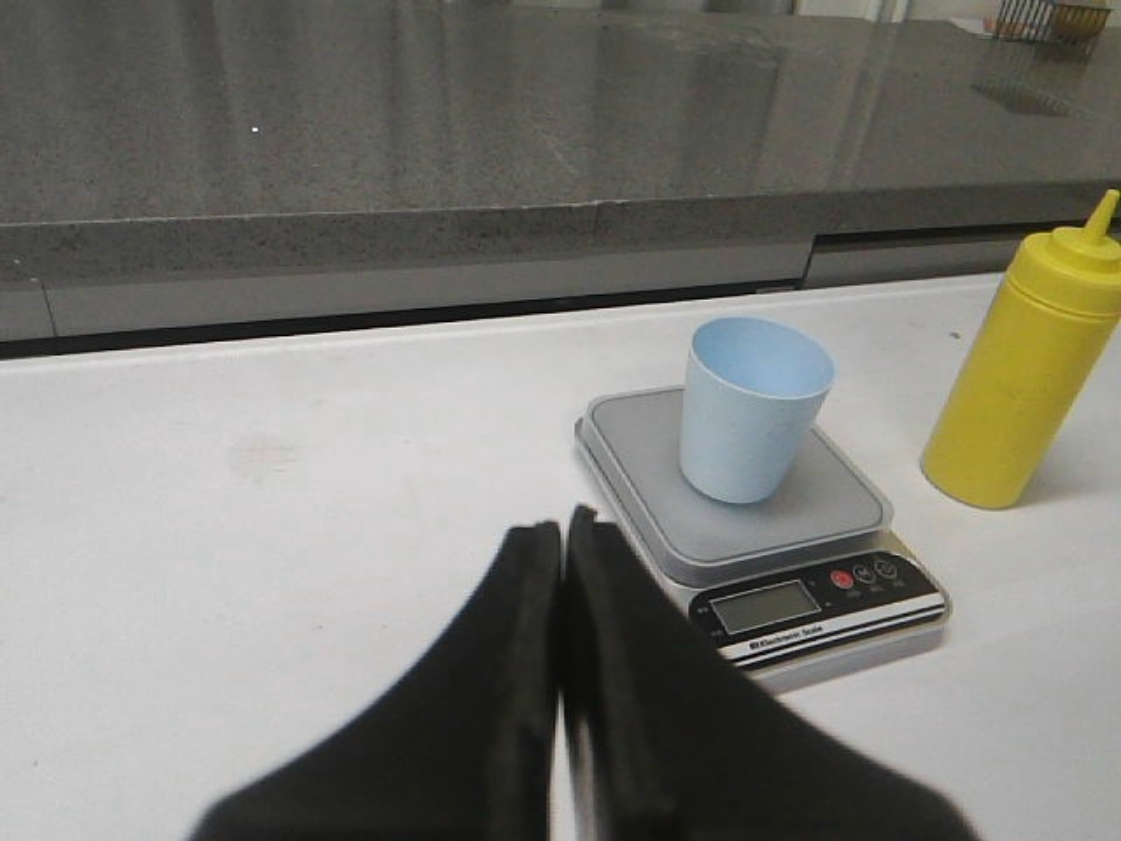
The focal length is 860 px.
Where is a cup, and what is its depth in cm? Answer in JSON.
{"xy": [757, 375], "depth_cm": 47.7}
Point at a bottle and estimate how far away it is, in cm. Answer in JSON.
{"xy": [1048, 325], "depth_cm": 46.6}
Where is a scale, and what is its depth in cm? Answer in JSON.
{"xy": [799, 582], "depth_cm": 45.0}
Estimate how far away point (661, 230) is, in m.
0.67
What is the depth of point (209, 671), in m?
0.40
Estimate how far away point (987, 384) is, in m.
0.51
